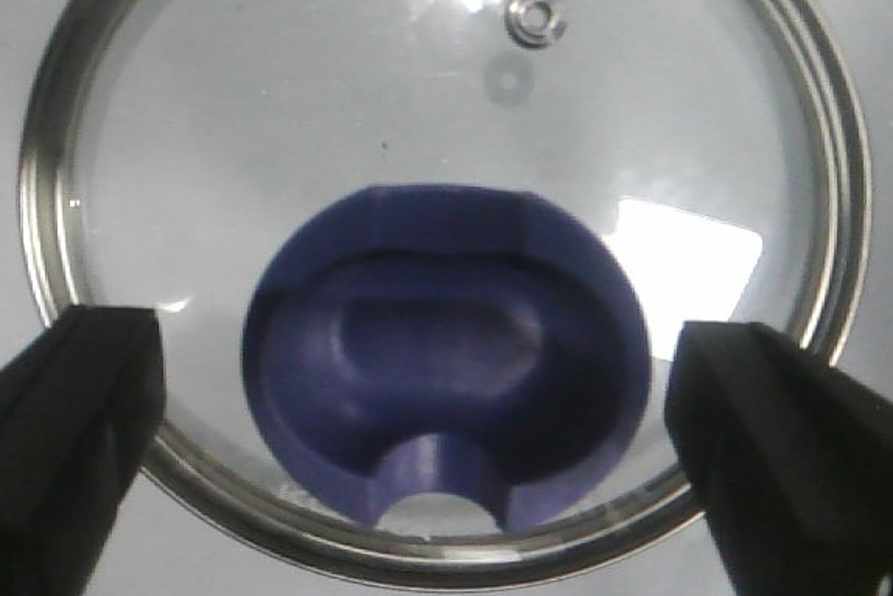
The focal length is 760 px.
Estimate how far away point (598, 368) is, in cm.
12.0
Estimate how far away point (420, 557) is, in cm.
19.0
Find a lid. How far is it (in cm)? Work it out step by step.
Location: (316, 28)
Endpoints: (24, 220), (865, 220)
Apparent size = 865 - 24 = 841 px
Physical size ≈ 17.8 cm
Depth = focal length * physical size / apparent size = 760 * 17.8 / 841 = 16.1 cm
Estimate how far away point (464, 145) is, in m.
0.17
